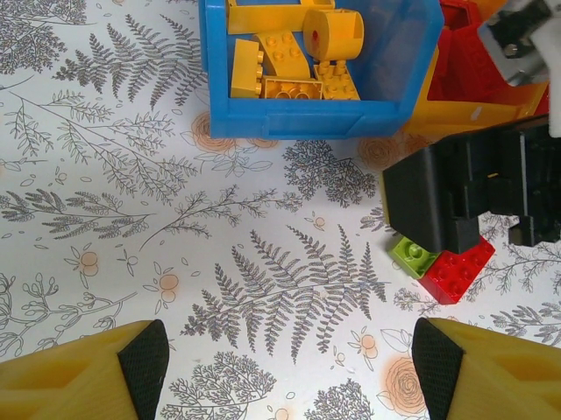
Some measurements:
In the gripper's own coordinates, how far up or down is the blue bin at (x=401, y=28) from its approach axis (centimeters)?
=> Up by 8.4 cm
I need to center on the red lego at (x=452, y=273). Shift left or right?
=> Right
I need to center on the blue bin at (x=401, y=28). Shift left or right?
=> Right
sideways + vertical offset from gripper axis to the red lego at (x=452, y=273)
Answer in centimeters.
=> Right by 13.1 cm, down by 9.0 cm
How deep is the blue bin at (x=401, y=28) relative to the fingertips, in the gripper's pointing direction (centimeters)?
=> 21.1 cm
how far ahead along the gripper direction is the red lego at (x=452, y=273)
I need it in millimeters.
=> 151 mm
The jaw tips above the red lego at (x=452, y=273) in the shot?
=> No
